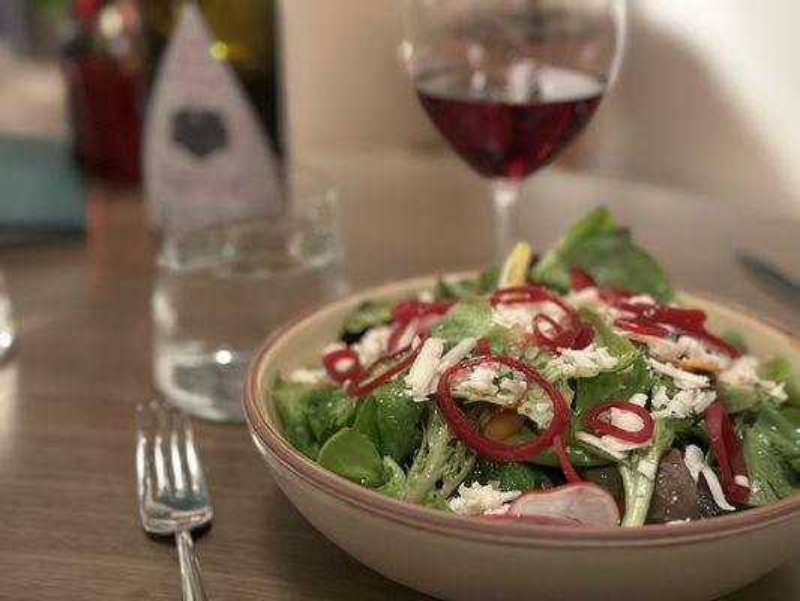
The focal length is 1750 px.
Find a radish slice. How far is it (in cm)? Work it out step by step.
Location: (571, 505)
Endpoints: (514, 502), (619, 510)
Apparent size = sqrt((619 - 514)^2 + (510 - 502)^2) = 105 px
Physical size ≈ 3.4 cm
Depth = focal length * physical size / apparent size = 1750 * 3.4 / 105 = 56.7 cm
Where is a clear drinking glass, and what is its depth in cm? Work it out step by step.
Location: (239, 293)
Endpoints: (161, 392), (329, 185)
Apparent size = sqrt((329 - 161)^2 + (392 - 185)^2) = 267 px
Physical size ≈ 11.7 cm
Depth = focal length * physical size / apparent size = 1750 * 11.7 / 267 = 76.7 cm
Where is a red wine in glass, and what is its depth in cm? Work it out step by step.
Location: (511, 116)
Endpoints: (431, 119), (593, 113)
Apparent size = sqrt((593 - 431)^2 + (119 - 113)^2) = 162 px
Physical size ≈ 7.2 cm
Depth = focal length * physical size / apparent size = 1750 * 7.2 / 162 = 77.8 cm
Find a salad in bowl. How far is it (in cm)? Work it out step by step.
Location: (548, 397)
Endpoints: (273, 383), (796, 406)
Apparent size = sqrt((796 - 273)^2 + (406 - 383)^2) = 524 px
Physical size ≈ 18.2 cm
Depth = focal length * physical size / apparent size = 1750 * 18.2 / 524 = 60.8 cm
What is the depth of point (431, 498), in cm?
58.3
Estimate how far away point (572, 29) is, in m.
0.789
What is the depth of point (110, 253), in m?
0.948
